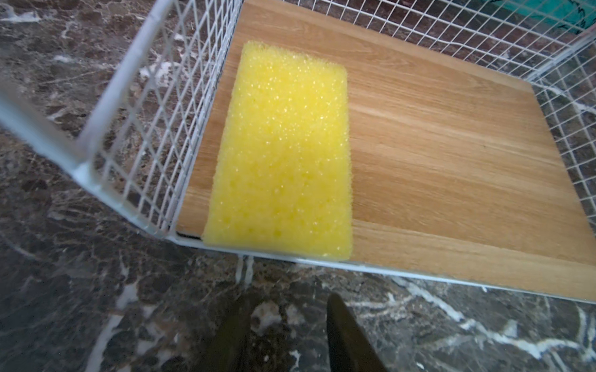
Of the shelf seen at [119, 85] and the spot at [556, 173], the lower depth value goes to the shelf seen at [119, 85].
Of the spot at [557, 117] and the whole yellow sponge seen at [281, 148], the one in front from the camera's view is the whole yellow sponge seen at [281, 148].
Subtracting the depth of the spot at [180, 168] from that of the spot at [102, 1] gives one inch.
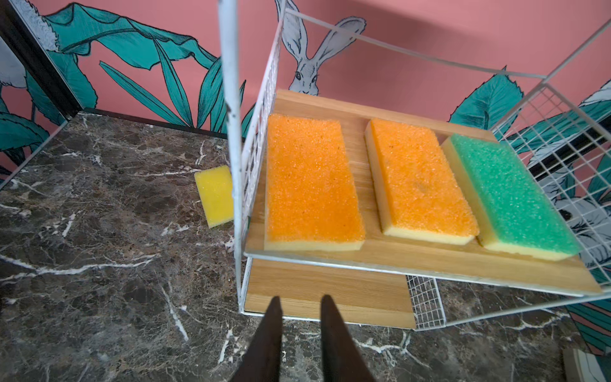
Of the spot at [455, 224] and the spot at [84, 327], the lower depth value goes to the spot at [455, 224].
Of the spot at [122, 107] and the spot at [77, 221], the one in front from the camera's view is the spot at [77, 221].
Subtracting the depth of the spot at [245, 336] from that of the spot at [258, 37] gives three inches.
